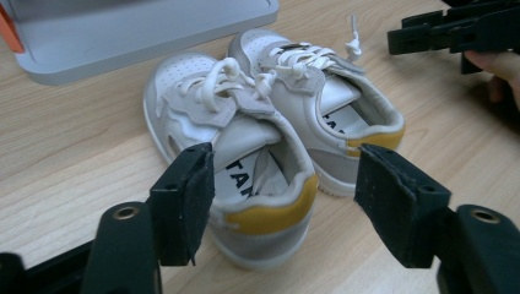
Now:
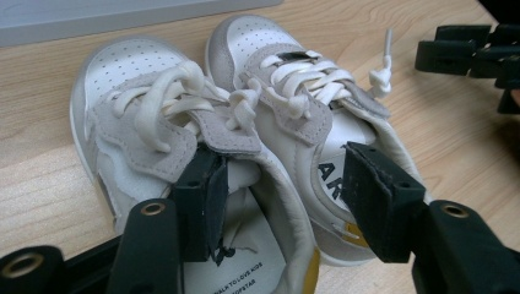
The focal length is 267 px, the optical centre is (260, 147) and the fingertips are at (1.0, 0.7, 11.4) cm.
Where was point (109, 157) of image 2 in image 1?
[178, 120]
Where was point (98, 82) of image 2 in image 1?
[164, 80]
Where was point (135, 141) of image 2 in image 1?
[196, 108]
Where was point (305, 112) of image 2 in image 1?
[305, 73]
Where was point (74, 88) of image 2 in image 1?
[146, 88]
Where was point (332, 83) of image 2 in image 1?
[321, 57]
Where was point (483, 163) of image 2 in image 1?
[461, 116]
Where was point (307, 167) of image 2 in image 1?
[312, 109]
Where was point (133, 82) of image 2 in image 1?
[189, 77]
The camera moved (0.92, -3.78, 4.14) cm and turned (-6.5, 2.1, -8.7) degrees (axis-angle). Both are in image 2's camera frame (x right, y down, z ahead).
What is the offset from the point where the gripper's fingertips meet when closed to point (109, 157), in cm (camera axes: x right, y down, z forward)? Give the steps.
Match in image 1: (178, 120)
Lens distortion: small
With the camera's turn undone = (178, 120) rotated by (6.5, -2.1, 8.7) degrees = (173, 75)
Disparity in y = 75 - 157 = -82 px
Pixels from centre = 75 - 147 = -72 px
Depth = (focal length * move down - pixels from centre * move ahead) / disparity = (267 * (-3.78) - (-72) * 4.14) / (-82) = (-1009.26 - (-298.08)) / (-82) = -711.18 / (-82) = 8.7 cm
Right of the camera = (x - centre x) * depth / focal length = (109 - 260) * 8.7 / 267 = -4.9 cm
Down from the camera = (y - centre y) * depth / focal length = (157 - 147) * 8.7 / 267 = 0.3 cm
From the fingertips = (right, down, depth) - fingertips = (-4.9, 0.3, 8.7) - (1.0, 0.7, 11.4) = (-5.9, -0.4, -2.7) cm
Between the fingers? no
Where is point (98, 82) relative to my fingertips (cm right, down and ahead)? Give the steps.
Match in image 1: (164, 80)
Lens distortion: small
With the camera's turn undone = (164, 80) rotated by (6.5, -2.1, 8.7) degrees = (163, 30)
Disparity in x = 163 - 98 = 65 px
Pixels from centre = 163 - 260 = -97 px
Depth = (focal length * move right - pixels from centre * move ahead) / disparity = (267 * 0.92 - (-97) * 4.14) / 65 = (245.64 - (-401.58)) / 65 = 647.22 / 65 = 10.0 cm
Right of the camera = (x - centre x) * depth / focal length = (98 - 260) * 10.0 / 267 = -6.1 cm
Down from the camera = (y - centre y) * depth / focal length = (82 - 147) * 10.0 / 267 = -2.4 cm
From the fingertips = (right, down, depth) - fingertips = (-6.1, -2.4, 10.0) - (1.0, 0.7, 11.4) = (-7.1, -3.1, -1.4) cm
Between the fingers? no
